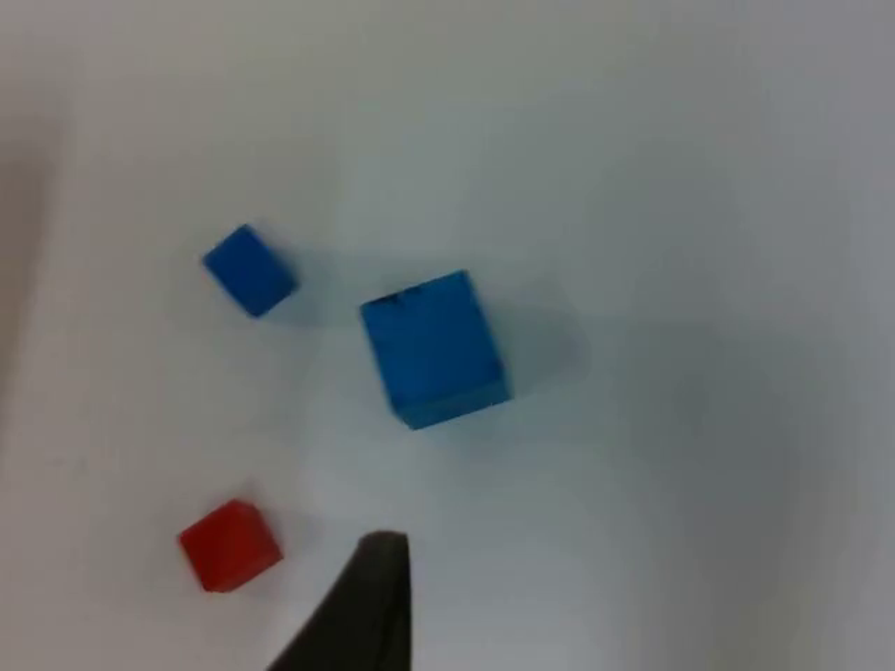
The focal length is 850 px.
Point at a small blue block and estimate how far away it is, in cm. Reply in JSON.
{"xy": [427, 329], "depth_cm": 35.3}
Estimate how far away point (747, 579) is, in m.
0.36
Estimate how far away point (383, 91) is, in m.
0.44
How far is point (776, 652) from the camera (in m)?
0.35
